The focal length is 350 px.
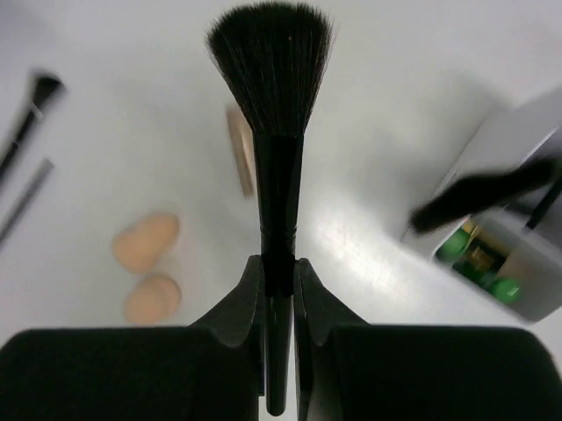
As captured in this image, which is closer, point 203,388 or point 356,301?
point 203,388

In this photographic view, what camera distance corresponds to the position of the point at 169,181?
0.314 meters

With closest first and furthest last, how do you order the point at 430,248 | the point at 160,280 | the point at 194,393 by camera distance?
the point at 194,393 < the point at 430,248 < the point at 160,280

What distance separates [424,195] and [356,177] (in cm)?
6.5

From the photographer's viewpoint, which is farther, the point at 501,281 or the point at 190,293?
the point at 190,293

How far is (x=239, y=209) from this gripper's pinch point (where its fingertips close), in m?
0.173

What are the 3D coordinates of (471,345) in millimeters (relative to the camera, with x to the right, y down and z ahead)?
(18, 12, 32)

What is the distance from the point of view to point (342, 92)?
311 millimetres

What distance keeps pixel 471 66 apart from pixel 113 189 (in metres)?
0.345

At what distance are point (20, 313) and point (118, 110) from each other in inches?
8.32

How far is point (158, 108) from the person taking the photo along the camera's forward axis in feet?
1.022

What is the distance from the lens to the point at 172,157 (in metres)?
0.313

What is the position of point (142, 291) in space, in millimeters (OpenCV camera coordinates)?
(-119, 63, 283)

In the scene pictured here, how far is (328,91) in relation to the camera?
31.1cm

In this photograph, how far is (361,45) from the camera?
1.015ft

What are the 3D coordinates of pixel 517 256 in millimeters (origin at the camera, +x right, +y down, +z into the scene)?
(171, 31, 255)

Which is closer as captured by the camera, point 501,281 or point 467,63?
point 501,281

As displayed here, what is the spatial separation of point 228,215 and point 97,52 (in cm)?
19.0

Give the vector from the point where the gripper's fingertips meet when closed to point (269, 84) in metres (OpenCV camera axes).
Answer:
(-0.003, -0.061, -0.043)

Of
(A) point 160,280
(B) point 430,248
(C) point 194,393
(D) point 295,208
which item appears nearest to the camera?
(C) point 194,393

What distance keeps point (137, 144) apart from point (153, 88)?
0.053 m

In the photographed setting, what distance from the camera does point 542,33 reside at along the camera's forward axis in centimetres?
30.9

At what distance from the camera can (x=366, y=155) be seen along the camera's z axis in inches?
12.34

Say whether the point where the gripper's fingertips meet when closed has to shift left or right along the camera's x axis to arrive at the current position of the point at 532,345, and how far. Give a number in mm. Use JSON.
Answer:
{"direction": "right", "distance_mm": 26}

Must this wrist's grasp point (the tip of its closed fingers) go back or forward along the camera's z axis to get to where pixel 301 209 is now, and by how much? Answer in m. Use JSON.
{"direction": "forward", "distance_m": 0.166}

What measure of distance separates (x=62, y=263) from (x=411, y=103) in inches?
13.88

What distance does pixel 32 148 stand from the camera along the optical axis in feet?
1.026
